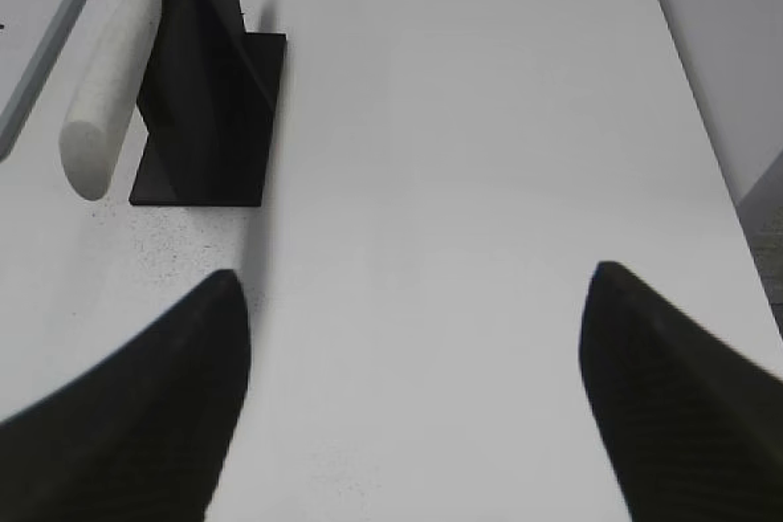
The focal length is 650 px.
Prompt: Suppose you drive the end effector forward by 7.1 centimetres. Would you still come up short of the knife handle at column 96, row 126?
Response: Yes.

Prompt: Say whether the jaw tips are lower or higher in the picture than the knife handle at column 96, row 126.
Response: The jaw tips are lower in the picture.

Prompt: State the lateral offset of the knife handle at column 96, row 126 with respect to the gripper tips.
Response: 12 centimetres to the left, roughly.

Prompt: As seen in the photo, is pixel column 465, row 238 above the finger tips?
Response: Yes.

